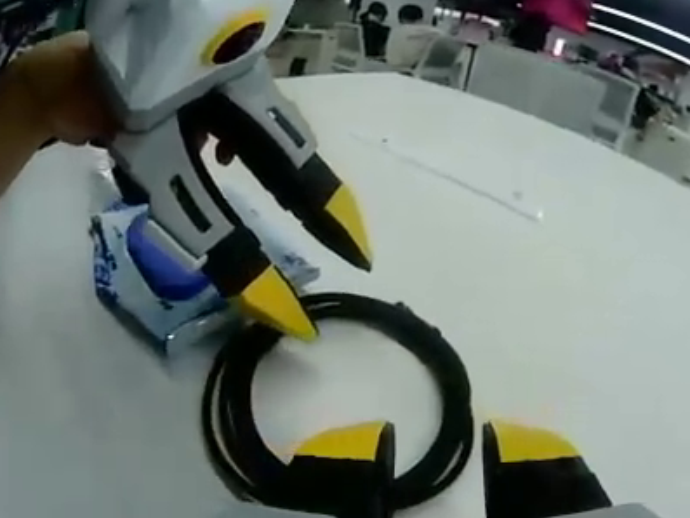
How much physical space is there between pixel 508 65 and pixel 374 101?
2.144 feet

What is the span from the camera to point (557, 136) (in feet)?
2.177

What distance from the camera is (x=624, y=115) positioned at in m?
1.695

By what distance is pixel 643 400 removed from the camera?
0.164 metres

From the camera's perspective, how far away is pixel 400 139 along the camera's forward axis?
0.505 metres

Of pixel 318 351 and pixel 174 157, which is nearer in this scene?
pixel 174 157

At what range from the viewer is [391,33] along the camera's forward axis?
101.37 inches

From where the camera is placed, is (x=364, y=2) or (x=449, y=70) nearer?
(x=449, y=70)

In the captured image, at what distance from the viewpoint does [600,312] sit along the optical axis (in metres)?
0.233

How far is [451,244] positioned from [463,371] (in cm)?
14.2

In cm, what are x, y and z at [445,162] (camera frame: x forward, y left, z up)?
(44.8, -12.5, 12.4)

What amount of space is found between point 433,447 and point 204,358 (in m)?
0.130

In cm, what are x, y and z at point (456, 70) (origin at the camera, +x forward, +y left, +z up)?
(287.9, -90.8, 169.1)

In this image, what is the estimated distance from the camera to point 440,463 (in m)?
0.139

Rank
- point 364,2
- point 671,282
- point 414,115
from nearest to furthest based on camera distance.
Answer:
point 671,282, point 414,115, point 364,2

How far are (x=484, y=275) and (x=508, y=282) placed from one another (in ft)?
0.064

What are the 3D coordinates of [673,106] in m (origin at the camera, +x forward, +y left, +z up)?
(3.116, -4.164, 2.106)

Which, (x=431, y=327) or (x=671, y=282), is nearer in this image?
(x=431, y=327)

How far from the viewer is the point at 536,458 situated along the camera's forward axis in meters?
0.073

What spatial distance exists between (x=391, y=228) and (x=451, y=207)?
0.255 ft

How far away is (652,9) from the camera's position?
2686 mm

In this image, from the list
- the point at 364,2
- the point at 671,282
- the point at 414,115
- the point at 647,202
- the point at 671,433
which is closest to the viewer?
the point at 671,433

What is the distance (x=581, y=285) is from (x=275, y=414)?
0.251 m
